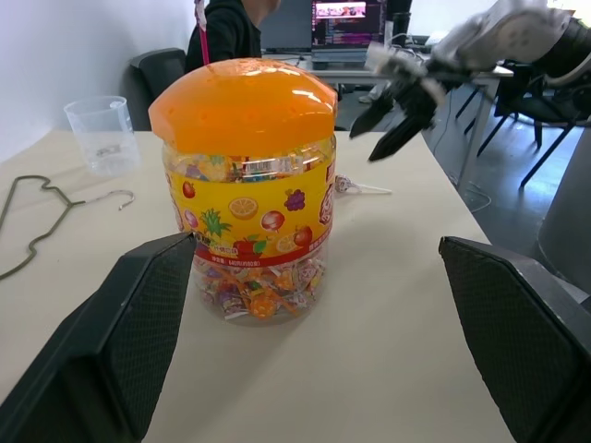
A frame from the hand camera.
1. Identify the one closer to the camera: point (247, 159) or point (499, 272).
point (499, 272)
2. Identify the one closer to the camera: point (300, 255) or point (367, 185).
point (300, 255)
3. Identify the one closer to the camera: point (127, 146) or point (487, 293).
point (487, 293)
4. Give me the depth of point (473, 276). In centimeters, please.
~8.4 centimeters
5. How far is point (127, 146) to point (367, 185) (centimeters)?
~39.7 centimeters
